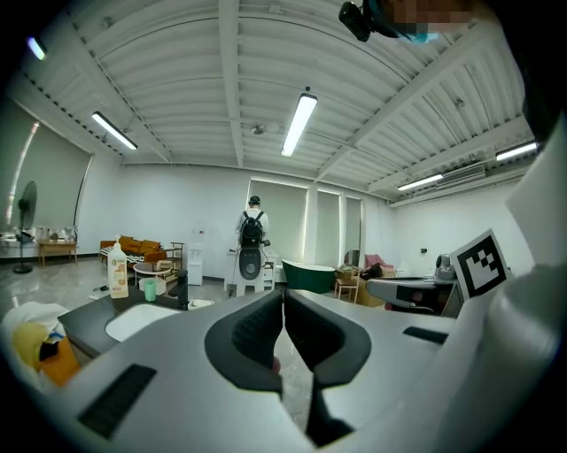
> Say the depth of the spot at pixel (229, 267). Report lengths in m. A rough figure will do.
2.48 m
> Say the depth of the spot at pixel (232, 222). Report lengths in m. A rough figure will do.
3.18 m
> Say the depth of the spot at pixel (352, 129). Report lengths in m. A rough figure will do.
1.86 m
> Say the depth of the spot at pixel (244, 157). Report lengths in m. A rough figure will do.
3.10 m
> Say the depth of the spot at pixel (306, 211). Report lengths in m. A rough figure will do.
3.73 m
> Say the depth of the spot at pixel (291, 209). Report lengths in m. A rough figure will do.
3.66 m
